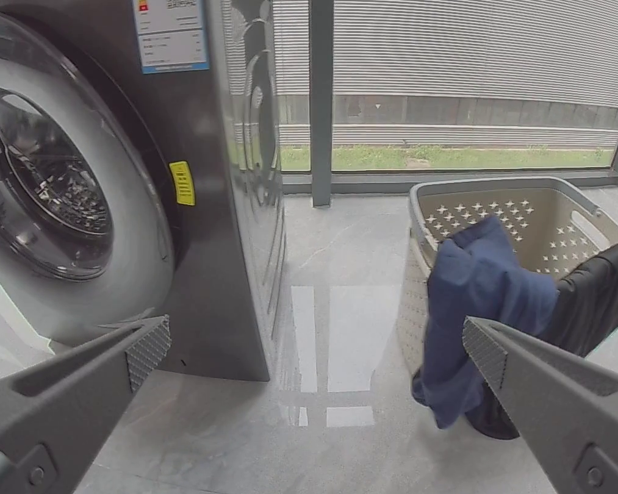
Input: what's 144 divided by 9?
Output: 16
Input: Estimate the camera's range to the point at <548, 161>. A rough figure will do.
Output: 117 cm
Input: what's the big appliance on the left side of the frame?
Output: a front-loading washing machine
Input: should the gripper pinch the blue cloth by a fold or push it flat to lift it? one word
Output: pinch
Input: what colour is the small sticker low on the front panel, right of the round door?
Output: yellow
Input: Where along the depth axis is the point at <79, 281>, counting from the camera? A rough figure will do.
Output: 43 cm
Input: Which is the more faraway one, the blue garment at <473, 304> or the laundry basket at <539, 218>?
Output: the laundry basket
Input: Depth reading at the point at <395, 188>? A rough figure will do.
Output: 115 cm
